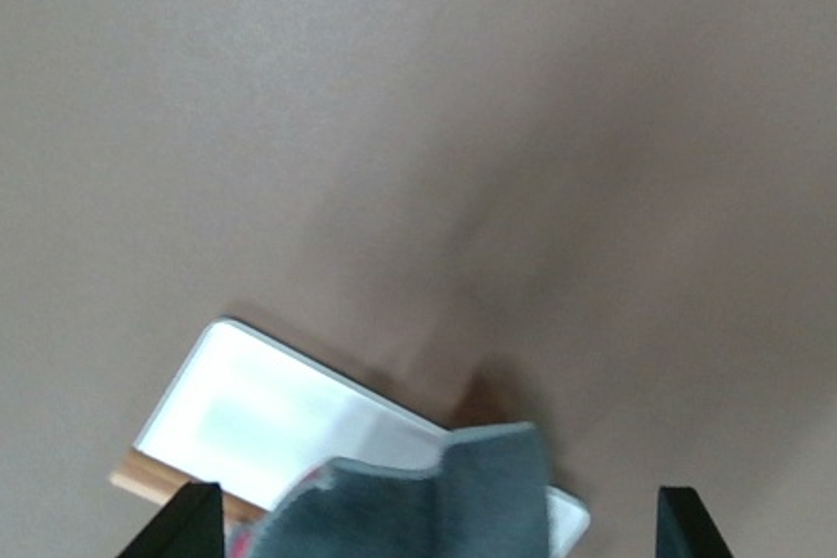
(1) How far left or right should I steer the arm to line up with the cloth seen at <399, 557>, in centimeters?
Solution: left by 2.9 cm
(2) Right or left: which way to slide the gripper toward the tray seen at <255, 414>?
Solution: left
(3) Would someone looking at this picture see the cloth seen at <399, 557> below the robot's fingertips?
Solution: yes
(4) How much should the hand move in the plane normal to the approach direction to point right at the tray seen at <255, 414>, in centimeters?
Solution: left by 11.6 cm and down by 6.1 cm
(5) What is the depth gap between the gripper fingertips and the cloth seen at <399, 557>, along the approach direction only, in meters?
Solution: ~0.145 m
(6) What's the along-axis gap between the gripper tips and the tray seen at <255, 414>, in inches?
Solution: ~8.9 in
